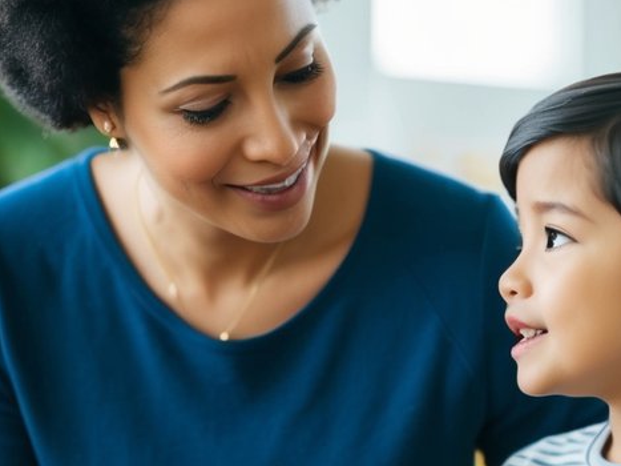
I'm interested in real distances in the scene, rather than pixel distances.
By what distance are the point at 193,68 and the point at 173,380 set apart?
0.30 m

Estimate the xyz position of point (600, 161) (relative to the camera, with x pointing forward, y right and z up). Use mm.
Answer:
(1264, 222, 55)

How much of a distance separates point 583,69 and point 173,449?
2.92m

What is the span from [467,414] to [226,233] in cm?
28

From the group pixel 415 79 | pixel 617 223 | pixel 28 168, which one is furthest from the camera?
pixel 415 79

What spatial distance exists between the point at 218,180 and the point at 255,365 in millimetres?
185

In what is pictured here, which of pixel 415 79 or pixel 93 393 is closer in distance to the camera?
pixel 93 393

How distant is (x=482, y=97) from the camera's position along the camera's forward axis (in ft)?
13.0

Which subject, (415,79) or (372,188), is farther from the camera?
(415,79)

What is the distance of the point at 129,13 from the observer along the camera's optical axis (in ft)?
4.66

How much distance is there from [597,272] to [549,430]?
0.28 m

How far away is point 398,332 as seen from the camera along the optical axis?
151cm

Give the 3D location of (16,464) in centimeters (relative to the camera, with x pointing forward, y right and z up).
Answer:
(149, -26, -21)

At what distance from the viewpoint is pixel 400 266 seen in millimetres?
1533

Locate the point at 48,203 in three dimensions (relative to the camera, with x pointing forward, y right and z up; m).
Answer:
(1.60, -0.25, 0.03)

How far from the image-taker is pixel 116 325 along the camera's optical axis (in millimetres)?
1535

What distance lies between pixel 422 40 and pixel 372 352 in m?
2.50

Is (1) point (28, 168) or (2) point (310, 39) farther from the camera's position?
(1) point (28, 168)

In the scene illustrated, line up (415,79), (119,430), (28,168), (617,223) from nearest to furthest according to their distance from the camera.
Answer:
(617,223)
(119,430)
(28,168)
(415,79)

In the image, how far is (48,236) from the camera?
5.18 feet

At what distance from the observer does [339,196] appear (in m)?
1.59

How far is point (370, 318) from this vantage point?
59.6 inches

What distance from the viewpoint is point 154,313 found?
152cm
